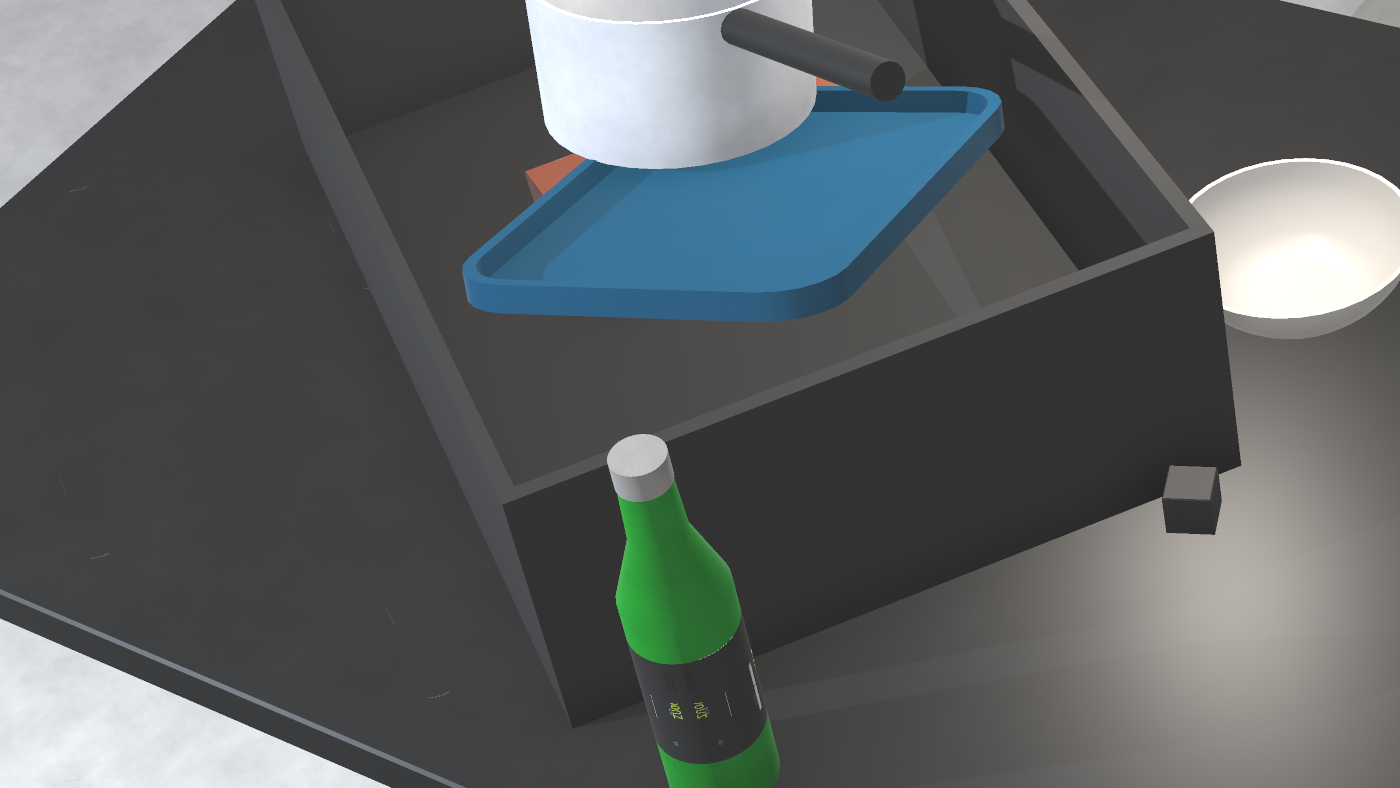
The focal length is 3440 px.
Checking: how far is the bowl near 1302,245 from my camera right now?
2.03 m
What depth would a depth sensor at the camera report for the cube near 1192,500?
1.86 m
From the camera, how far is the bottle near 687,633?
1.71 m
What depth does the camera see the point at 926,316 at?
2.05 m
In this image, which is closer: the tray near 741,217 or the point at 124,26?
the tray near 741,217
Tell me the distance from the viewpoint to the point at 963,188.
2.14 m
